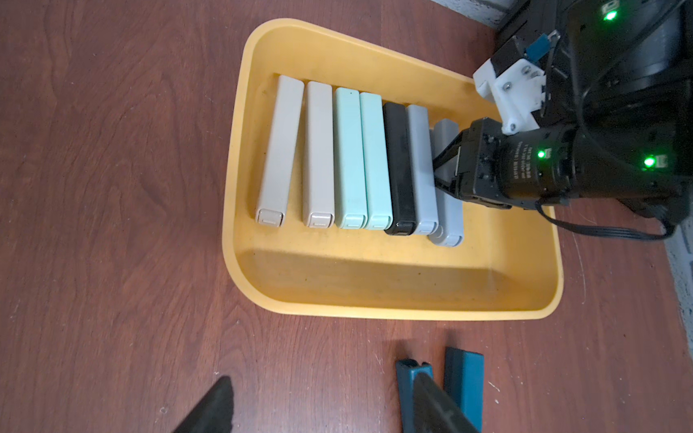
depth reading for the surface at 423,340 (millimeters)	307
the surface at 498,150 depth (from camera) (millimeters)	262
depth at the surface at 361,395 (millimeters)	269
distance camera to the surface at 235,144 (millimeters)	206
